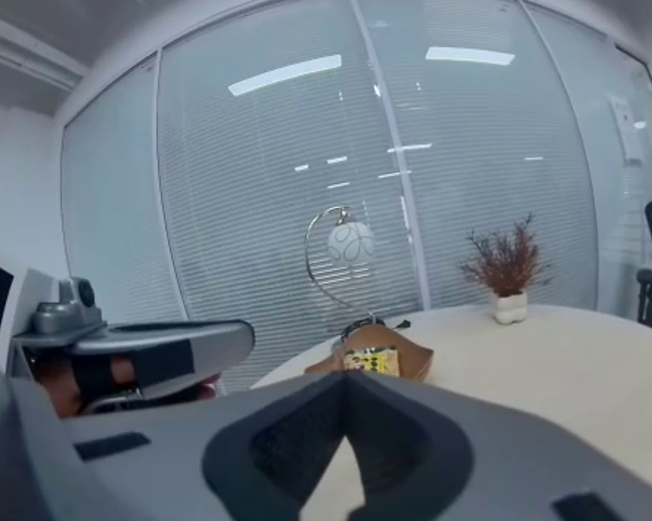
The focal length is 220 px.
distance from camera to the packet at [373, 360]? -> 42.0 cm
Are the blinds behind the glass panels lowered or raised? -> Lowered
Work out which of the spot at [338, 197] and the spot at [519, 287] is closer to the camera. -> the spot at [519, 287]
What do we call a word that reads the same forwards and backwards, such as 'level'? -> A word that reads the same in both directions is called a palindrome.
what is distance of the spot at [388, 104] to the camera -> 74.7 cm
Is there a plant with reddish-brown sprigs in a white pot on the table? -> Yes, a white pot with reddish-brown sprigs stands on the table.
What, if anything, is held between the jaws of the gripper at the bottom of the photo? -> The gripper's jaws are not holding anything.
